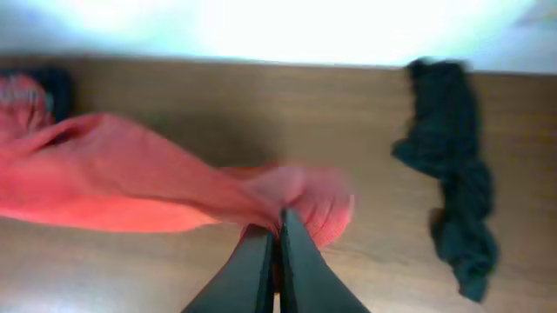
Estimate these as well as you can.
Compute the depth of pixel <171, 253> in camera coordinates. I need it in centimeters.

55.5cm.

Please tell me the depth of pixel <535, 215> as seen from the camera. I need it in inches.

Roughly 20.1in.

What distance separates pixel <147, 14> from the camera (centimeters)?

Somewhere near 58.6cm.

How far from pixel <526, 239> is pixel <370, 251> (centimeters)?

About 27.3cm apart.

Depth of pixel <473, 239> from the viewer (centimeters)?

Around 47.6cm.

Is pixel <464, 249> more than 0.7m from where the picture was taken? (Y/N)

N

